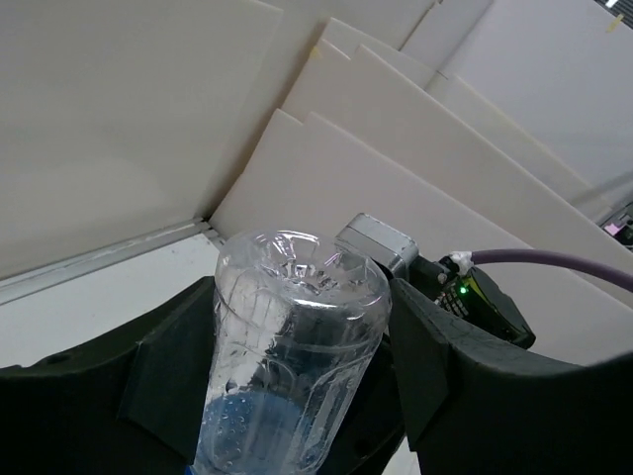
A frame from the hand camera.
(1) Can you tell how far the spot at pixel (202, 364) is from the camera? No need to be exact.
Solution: 5 inches
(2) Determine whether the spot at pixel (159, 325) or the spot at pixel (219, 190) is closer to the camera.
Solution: the spot at pixel (159, 325)
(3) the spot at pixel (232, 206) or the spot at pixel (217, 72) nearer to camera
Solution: the spot at pixel (217, 72)
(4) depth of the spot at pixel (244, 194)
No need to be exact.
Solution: 38 inches
